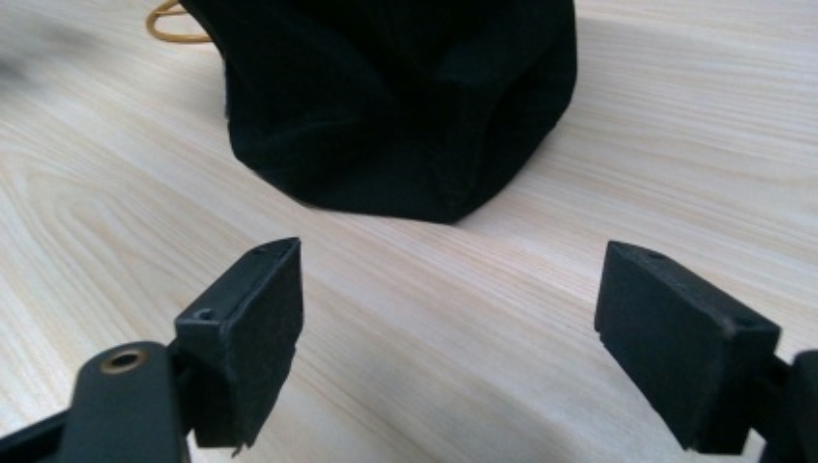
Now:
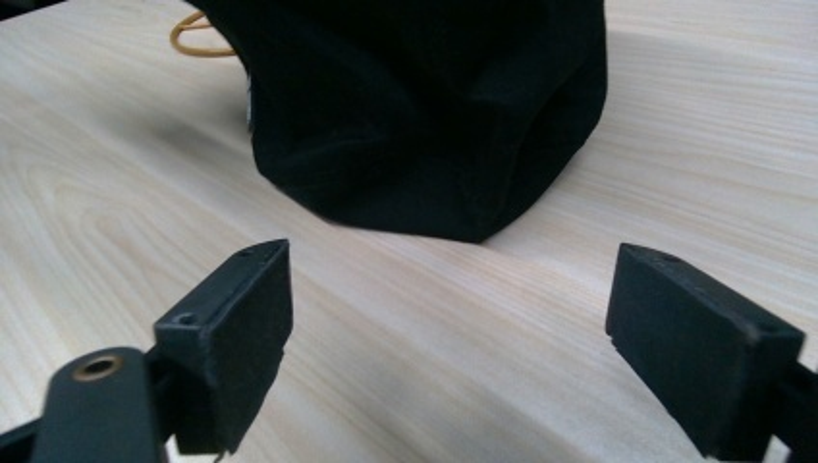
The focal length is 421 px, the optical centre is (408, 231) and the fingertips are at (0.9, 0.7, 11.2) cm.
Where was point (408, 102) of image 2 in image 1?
[378, 84]
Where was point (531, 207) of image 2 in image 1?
[503, 189]
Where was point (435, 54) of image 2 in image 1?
[401, 35]
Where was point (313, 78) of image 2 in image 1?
[286, 60]
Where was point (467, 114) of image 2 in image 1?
[435, 95]
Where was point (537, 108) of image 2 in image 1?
[503, 89]
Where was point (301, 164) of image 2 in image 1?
[276, 147]
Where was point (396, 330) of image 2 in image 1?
[381, 315]
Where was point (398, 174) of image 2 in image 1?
[371, 156]
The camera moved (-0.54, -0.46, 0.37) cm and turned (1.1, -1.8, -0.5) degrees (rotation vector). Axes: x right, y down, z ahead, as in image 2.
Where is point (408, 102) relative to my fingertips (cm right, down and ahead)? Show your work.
Match in image 1: (378, 84)
Lens distortion: small
With the camera's turn undone = (378, 84) rotated by (-1.1, 1.8, 0.5) degrees = (393, 93)
Shift in x = 393 - 408 = -15 px
Pixels from centre = 393 - 408 = -15 px
Depth = (focal length · move right - pixels from centre · move ahead) / shift = (421 · (-0.54) - (-15) · 0.37) / (-15) = (-227.34 - (-5.55)) / (-15) = -221.79 / (-15) = 14.8 cm
Right of the camera = (x - centre x) · depth / focal length = (408 - 408) · 14.8 / 421 = 0.0 cm
Down from the camera = (y - centre y) · depth / focal length = (102 - 231) · 14.8 / 421 = -4.5 cm
From the fingertips = (right, down, depth) - fingertips = (0.0, -4.5, 14.8) - (0.9, 0.7, 11.2) = (-0.9, -5.2, 3.6) cm
Between the fingers? no
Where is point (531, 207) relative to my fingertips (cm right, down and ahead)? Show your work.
Match in image 1: (503, 189)
Lens distortion: small
With the camera's turn undone = (503, 189) rotated by (-1.1, 1.8, 0.5) degrees = (517, 198)
Shift in x = 517 - 531 = -14 px
Pixels from centre = 517 - 408 = 109 px
Depth = (focal length · move right - pixels from centre · move ahead) / shift = (421 · (-0.54) - 109 · 0.37) / (-14) = (-227.34 - 40.33) / (-14) = -267.67 / (-14) = 19.1 cm
Right of the camera = (x - centre x) · depth / focal length = (531 - 408) · 19.1 / 421 = 5.6 cm
Down from the camera = (y - centre y) · depth / focal length = (207 - 231) · 19.1 / 421 = -1.1 cm
From the fingertips = (right, down, depth) - fingertips = (5.6, -1.1, 19.1) - (0.9, 0.7, 11.2) = (4.7, -1.8, 7.9) cm
Between the fingers? no
